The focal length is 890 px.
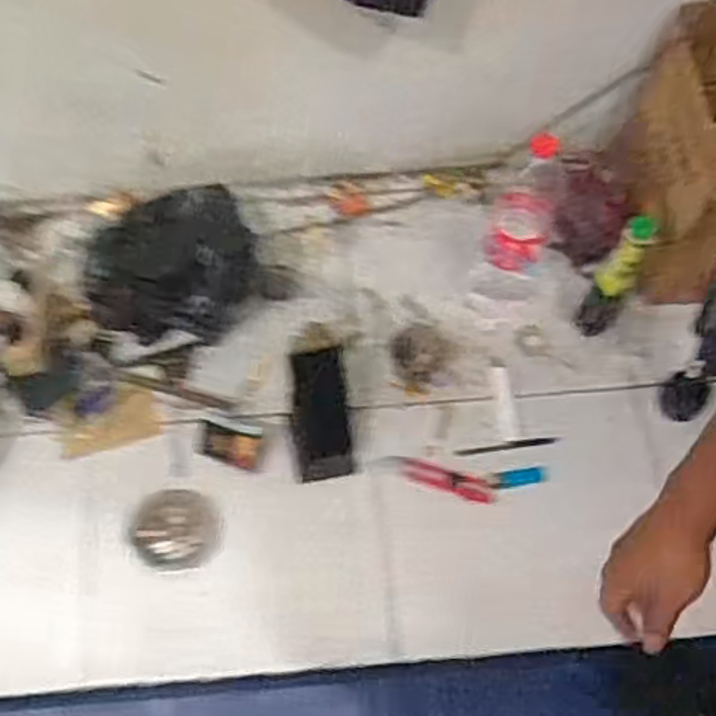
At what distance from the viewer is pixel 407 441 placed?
129.2cm

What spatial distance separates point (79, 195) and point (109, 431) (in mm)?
439

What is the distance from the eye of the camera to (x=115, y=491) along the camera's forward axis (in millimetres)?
1208

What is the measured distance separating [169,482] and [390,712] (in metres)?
0.43

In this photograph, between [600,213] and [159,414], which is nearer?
[159,414]

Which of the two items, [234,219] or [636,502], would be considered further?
[234,219]

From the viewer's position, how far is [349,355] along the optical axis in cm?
134.3

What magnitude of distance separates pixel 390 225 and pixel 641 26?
1.590ft

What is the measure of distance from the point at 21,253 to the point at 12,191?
0.326 ft

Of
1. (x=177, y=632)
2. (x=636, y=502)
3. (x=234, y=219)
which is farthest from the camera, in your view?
(x=234, y=219)

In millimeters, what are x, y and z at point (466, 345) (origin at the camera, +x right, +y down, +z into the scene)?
(161, -15, 1372)

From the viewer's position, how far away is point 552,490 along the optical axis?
1.26 meters

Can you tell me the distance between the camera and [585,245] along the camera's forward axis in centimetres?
148.1

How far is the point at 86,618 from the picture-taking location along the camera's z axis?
3.706ft

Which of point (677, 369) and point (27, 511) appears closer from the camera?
point (27, 511)

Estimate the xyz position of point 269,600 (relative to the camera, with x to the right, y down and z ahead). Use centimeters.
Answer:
(-11.8, 32.3, 115.1)

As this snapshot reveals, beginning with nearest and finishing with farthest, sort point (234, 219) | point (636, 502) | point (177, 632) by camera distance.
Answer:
1. point (177, 632)
2. point (636, 502)
3. point (234, 219)

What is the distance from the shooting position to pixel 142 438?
1246 mm

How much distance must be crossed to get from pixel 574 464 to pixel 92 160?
0.87m

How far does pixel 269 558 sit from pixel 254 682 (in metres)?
0.17

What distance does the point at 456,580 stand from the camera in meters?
1.20

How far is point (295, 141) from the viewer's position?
1.49 metres

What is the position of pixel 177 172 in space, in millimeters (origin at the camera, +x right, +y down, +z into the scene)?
(-294, -294, 1481)
